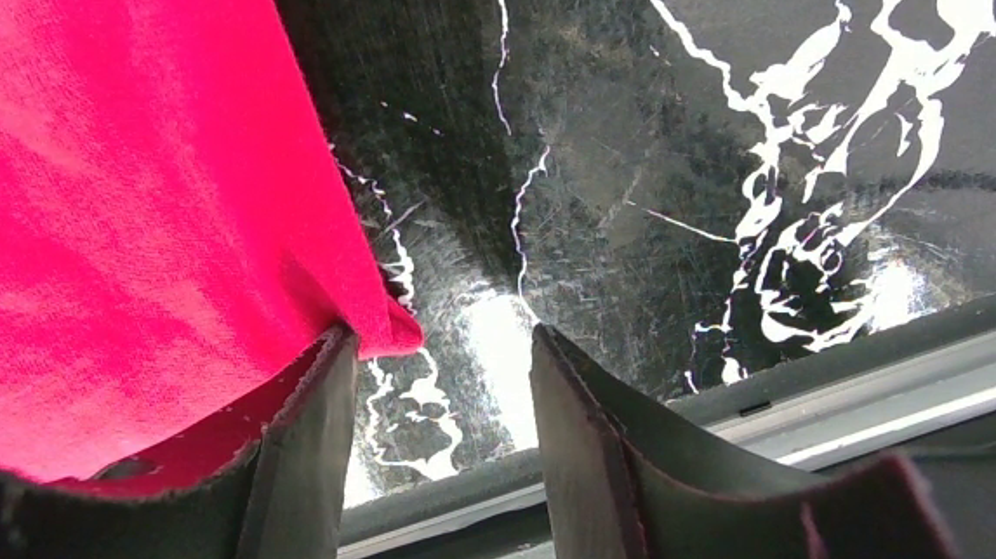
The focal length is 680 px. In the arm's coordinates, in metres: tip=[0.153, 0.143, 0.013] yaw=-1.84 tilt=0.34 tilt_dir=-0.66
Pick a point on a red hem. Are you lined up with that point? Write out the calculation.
Red hem: at (381, 325)
Spot straight below the gripper: (435, 317)
Gap right in the picture ≈ -0.012 m
Gap up in the picture ≈ 0.004 m
Picture right, in the arm's axes = (cos(yaw), sin(yaw)) = (cos(-1.84), sin(-1.84)) = (-0.266, -0.964)
Picture up, in the arm's axes = (-sin(yaw), cos(yaw)) = (0.964, -0.266)
Move = gap right × picture right + gap up × picture up = -0.012 × (-0.266, -0.964) + 0.004 × (0.964, -0.266) = (0.007, 0.011) m
New position = tip + move = (0.153, 0.143) + (0.007, 0.011) = (0.160, 0.154) m
Length of the move = √(0.007² + 0.011²) = 0.013 m
Lined up (within 0.02 m)? 0.013 < 0.02, so yes
